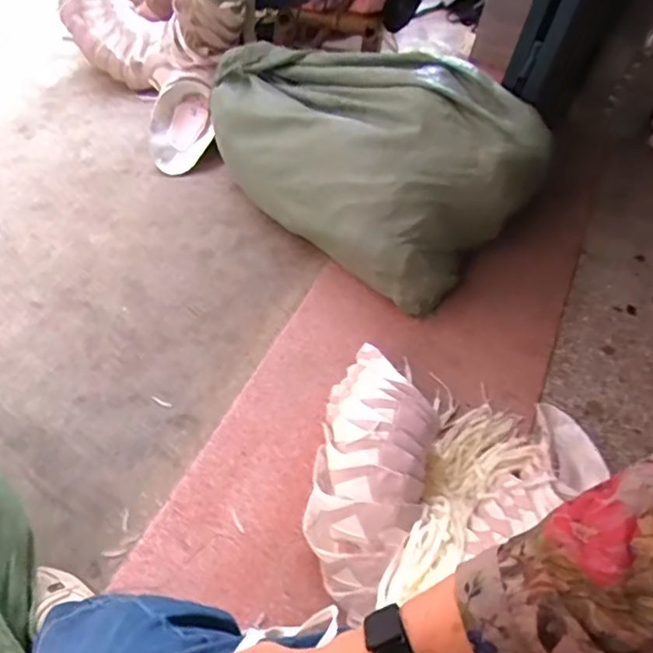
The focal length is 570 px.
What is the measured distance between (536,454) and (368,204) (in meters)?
0.546

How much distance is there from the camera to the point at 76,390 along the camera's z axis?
103.1cm

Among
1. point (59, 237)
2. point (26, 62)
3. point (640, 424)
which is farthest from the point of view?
point (26, 62)

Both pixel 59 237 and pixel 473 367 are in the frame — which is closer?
pixel 473 367

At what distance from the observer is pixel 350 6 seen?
1562 millimetres

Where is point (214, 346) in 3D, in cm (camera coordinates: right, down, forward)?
(-21.6, 3.8, 110.0)

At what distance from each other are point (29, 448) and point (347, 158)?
75.7 centimetres

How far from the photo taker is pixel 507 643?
289 mm

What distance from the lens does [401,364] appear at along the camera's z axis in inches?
44.18

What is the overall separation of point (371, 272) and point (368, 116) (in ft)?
1.039

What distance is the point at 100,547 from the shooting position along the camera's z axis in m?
0.857

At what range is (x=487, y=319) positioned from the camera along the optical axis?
1232 mm

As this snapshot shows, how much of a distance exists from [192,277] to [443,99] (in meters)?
0.630

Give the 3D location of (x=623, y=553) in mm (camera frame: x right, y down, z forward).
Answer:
(147, 113, 282)

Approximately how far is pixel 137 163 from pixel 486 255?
91.2cm

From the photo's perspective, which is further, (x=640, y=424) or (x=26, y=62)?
(x=26, y=62)

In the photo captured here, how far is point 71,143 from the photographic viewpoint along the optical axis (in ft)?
4.925

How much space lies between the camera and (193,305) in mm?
1184

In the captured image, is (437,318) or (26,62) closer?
(437,318)

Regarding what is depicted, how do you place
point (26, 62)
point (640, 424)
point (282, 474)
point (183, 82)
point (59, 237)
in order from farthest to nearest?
point (26, 62), point (183, 82), point (59, 237), point (640, 424), point (282, 474)

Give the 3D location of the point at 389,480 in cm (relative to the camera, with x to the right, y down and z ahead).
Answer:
(8.8, 21.6, 79.3)

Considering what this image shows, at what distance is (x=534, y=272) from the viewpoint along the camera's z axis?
1304mm

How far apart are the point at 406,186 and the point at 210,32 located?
2.585ft
